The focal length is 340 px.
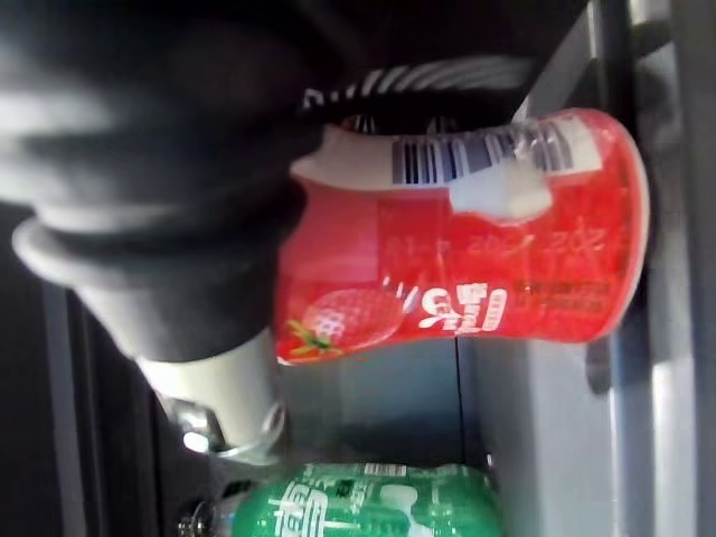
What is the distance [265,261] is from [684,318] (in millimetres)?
106

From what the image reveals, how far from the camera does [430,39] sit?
6.6 cm

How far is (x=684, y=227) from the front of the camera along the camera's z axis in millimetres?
84

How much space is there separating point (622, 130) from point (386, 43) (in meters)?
0.068

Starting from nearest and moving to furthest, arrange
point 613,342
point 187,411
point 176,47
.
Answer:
point 176,47 → point 187,411 → point 613,342

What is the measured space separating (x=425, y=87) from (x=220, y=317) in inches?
2.73

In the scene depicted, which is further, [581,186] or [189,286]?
[581,186]

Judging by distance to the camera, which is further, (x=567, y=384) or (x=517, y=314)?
(x=567, y=384)

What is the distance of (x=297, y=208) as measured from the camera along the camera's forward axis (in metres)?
0.069

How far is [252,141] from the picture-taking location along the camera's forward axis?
0.055 metres

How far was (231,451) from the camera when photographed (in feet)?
0.291

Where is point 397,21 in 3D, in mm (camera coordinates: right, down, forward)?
(9, -47, 61)

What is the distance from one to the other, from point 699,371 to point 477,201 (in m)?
0.070

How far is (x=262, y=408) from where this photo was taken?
3.40 inches

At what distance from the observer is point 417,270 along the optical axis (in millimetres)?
91

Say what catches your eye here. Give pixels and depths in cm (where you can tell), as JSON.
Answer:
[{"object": "red strawberry gum tub", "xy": [470, 257], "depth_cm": 9.0}, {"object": "green bottle", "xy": [380, 505]}]

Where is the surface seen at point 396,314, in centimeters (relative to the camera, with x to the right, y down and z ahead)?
(1.3, 0.9, 9.5)

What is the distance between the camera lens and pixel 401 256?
90 millimetres
